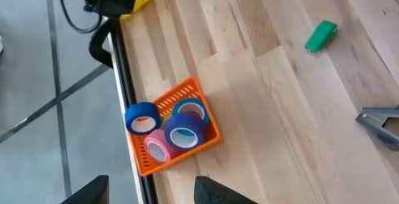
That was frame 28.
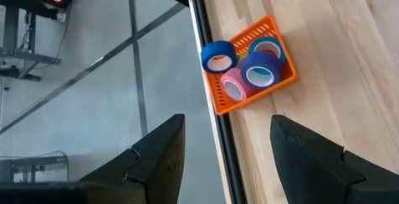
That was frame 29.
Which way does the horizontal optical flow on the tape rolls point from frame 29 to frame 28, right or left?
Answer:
Left
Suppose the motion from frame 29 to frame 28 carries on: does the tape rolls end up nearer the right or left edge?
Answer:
Left
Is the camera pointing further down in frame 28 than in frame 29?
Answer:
No
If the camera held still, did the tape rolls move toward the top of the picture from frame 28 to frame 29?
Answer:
Yes
